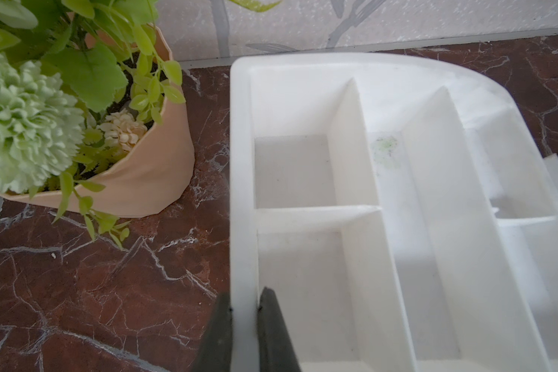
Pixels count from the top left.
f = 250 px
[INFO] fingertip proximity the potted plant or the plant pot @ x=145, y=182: The potted plant.
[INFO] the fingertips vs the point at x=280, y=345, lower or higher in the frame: Higher.
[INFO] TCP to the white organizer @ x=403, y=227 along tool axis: 60 millimetres.
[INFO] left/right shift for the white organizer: Right: 97 millimetres.
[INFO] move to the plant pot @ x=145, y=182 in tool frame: Left: 99 millimetres, down: 39 millimetres, forward: 147 millimetres.
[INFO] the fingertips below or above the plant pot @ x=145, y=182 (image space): Below.
